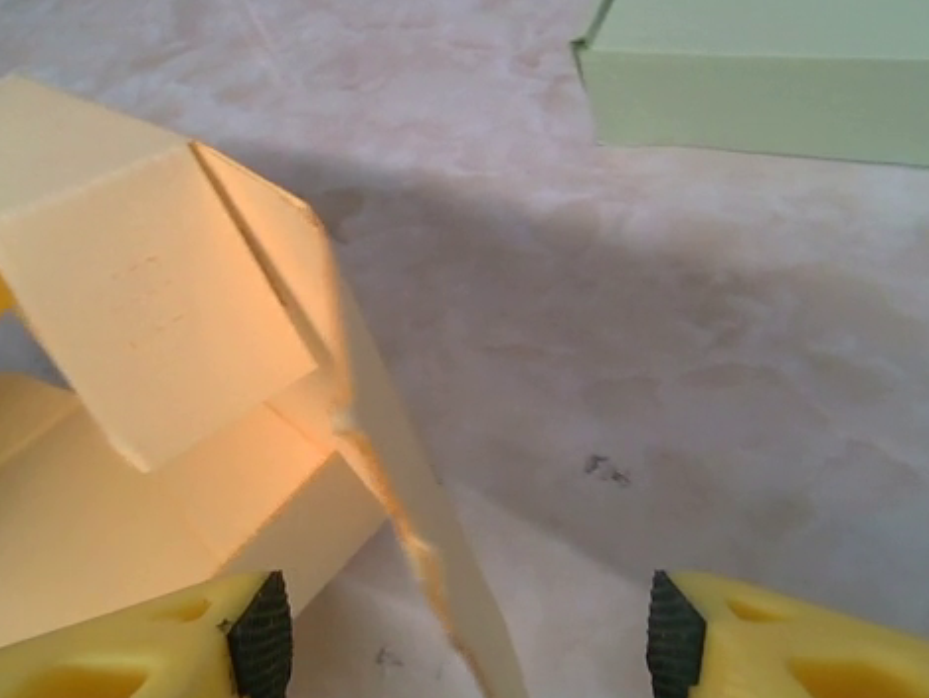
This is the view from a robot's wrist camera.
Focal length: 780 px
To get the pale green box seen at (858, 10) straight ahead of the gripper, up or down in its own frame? up
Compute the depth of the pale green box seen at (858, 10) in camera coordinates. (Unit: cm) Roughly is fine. 23
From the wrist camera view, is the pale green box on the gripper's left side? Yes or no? no
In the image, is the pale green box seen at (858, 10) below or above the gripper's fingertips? above
